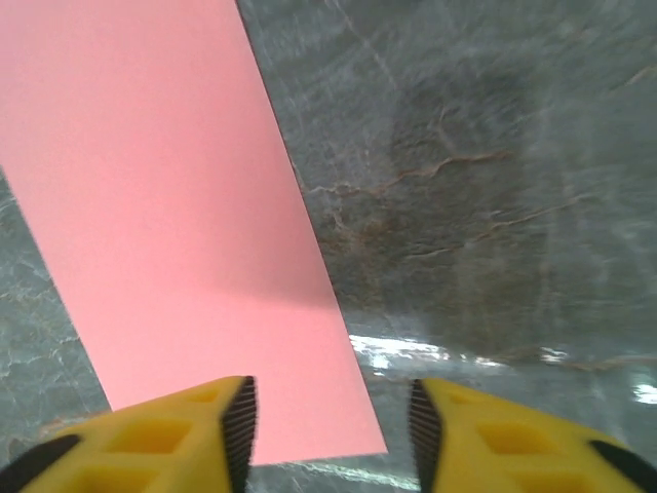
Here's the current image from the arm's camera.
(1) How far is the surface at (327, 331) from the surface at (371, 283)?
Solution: Approximately 2.0cm.
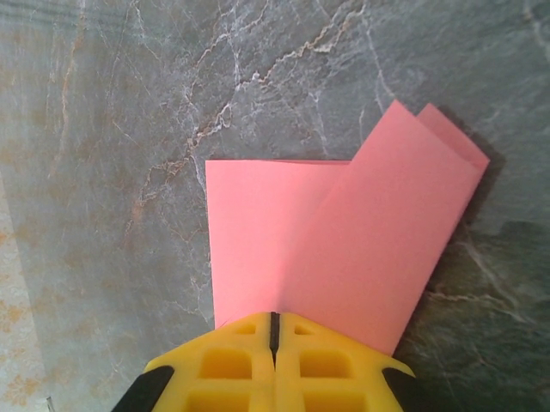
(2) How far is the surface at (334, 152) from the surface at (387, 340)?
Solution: Approximately 4.2cm.
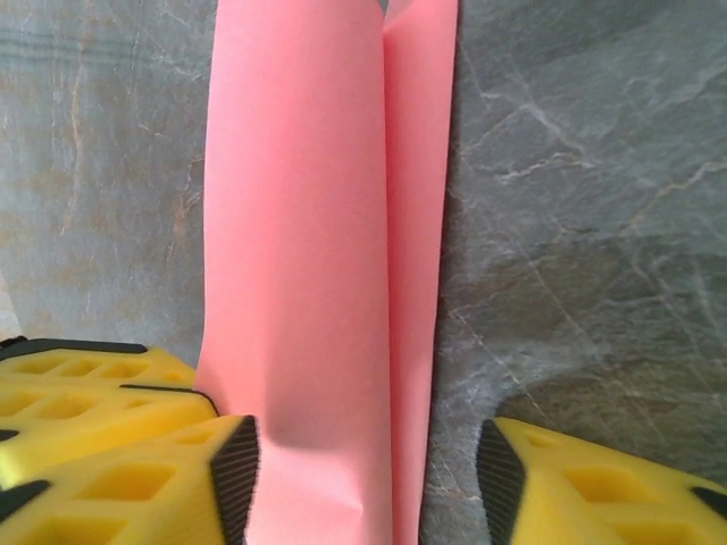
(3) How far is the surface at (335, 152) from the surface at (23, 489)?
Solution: Approximately 7.2cm.
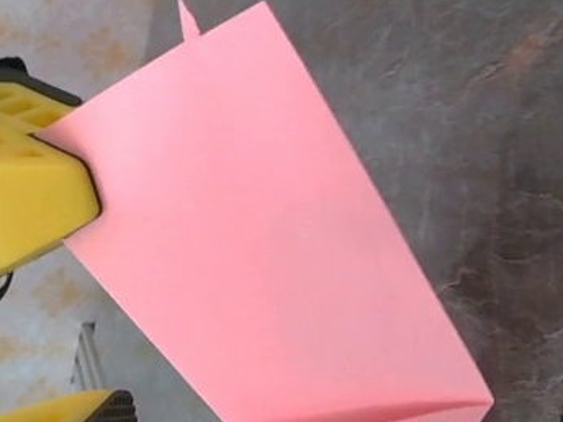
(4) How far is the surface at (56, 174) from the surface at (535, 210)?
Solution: Approximately 12.9cm.
